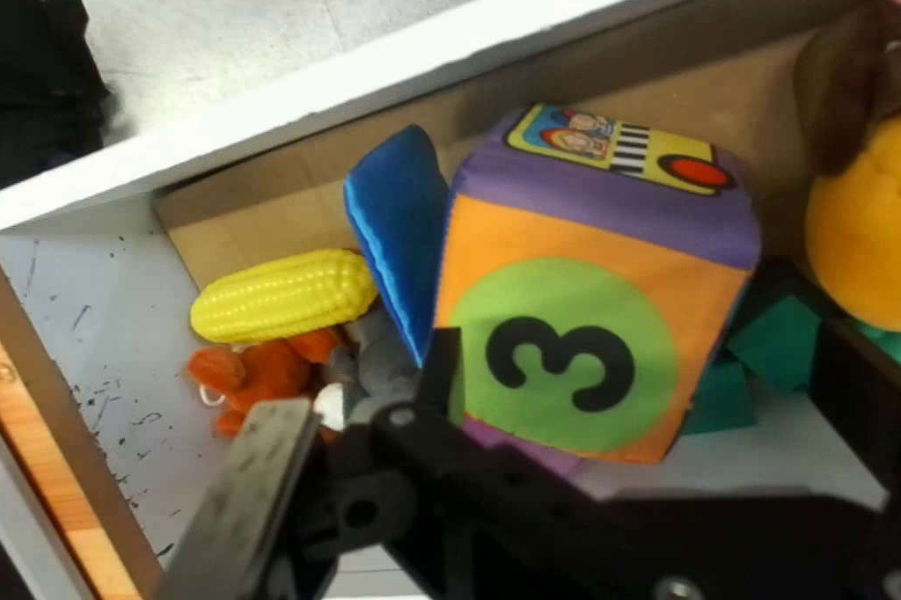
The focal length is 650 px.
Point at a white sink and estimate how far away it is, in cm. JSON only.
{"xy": [347, 91], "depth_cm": 17.7}
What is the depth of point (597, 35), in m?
0.220
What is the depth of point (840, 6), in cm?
19.8
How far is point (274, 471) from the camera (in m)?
0.096
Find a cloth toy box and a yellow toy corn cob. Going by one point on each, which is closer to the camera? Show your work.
Cloth toy box: pixel (583, 310), depth ≈ 17.0 cm
Yellow toy corn cob: pixel (281, 296), depth ≈ 25.9 cm
Compare the depths: 17.0 < 25.9
Answer: cloth toy box
